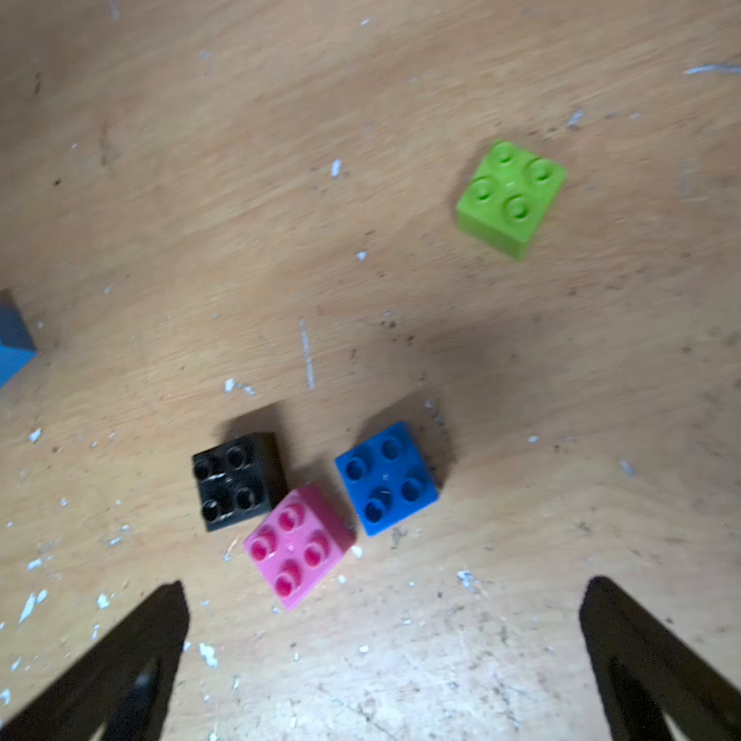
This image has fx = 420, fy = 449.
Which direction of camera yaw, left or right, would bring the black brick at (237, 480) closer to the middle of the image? left
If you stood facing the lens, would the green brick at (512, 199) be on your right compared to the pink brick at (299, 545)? no
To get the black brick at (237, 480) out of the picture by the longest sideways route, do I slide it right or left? right
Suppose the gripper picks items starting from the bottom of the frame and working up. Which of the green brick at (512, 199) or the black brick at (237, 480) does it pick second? the green brick
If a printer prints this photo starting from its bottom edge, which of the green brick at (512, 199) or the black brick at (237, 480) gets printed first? the black brick
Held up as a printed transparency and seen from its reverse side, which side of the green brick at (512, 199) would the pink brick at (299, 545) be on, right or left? right
